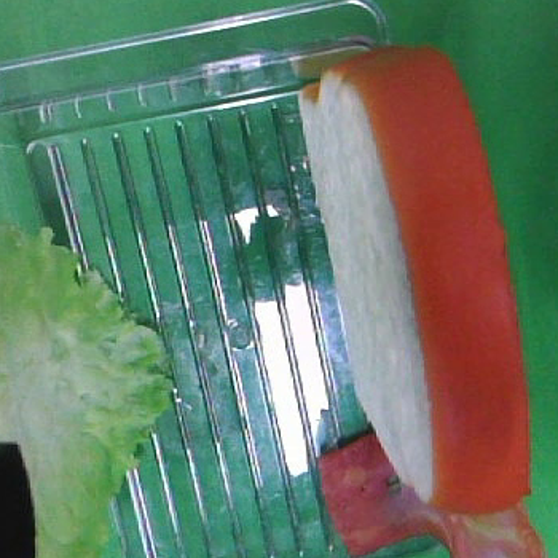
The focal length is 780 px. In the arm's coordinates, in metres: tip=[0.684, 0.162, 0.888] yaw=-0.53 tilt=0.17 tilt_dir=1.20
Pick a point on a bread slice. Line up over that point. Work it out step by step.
Bread slice: pixel (402, 177)
Going straight down, the gripper lands at: (351, 311)
Offset right in the picture ~ 0.008 m
Offset up in the picture ~ 0.048 m
Picture right, in the arm's axes = (cos(yaw), sin(yaw)) = (cos(-0.53), sin(-0.53)) = (0.863, -0.506)
Picture up, in the arm's axes = (-sin(yaw), cos(yaw)) = (0.506, 0.863)
Move = offset right * picture right + offset up * picture up = 0.008 * (0.863, -0.506) + 0.048 * (0.506, 0.863) = (0.031, 0.037) m
Target = tip + move = (0.684, 0.162) + (0.031, 0.037) = (0.715, 0.199) m
Length of the move = sqrt(0.031**2 + 0.037**2) = 0.048 m
Lined up before the move (within 0.02 m)? 0.048 >= 0.02, so no
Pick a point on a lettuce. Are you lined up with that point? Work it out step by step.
Lettuce: pixel (5, 345)
Going straight down, the gripper lands at: (351, 311)
Offset right in the picture ~ -0.102 m
Offset up in the picture ~ -0.010 m
Picture right, in the arm's axes = (cos(yaw), sin(yaw)) = (cos(-0.53), sin(-0.53)) = (0.863, -0.506)
Picture up, in the arm's axes = (-sin(yaw), cos(yaw)) = (0.506, 0.863)
Move = offset right * picture right + offset up * picture up = -0.102 * (0.863, -0.506) + (-0.010) * (0.506, 0.863) = (-0.093, 0.043) m
Target = tip + move = (0.684, 0.162) + (-0.093, 0.043) = (0.591, 0.205) m
Length of the move = sqrt((-0.093)**2 + 0.043**2) = 0.102 m
Lined up (within 0.02 m)? 0.102 >= 0.02, so no
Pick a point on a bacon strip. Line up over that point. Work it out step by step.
Bacon strip: pixel (498, 554)
Going straight down, the gripper lands at: (351, 311)
Offset right in the picture ~ 0.039 m
Offset up in the picture ~ -0.051 m
Picture right, in the arm's axes = (cos(yaw), sin(yaw)) = (cos(-0.53), sin(-0.53)) = (0.863, -0.506)
Picture up, in the arm's axes = (-sin(yaw), cos(yaw)) = (0.506, 0.863)
Move = offset right * picture right + offset up * picture up = 0.039 * (0.863, -0.506) + (-0.051) * (0.506, 0.863) = (0.008, -0.064) m
Target = tip + move = (0.684, 0.162) + (0.008, -0.064) = (0.692, 0.098) m
Length of the move = sqrt(0.008**2 + (-0.064)**2) = 0.064 m
Lined up before the move (within 0.02 m)? 0.064 >= 0.02, so no
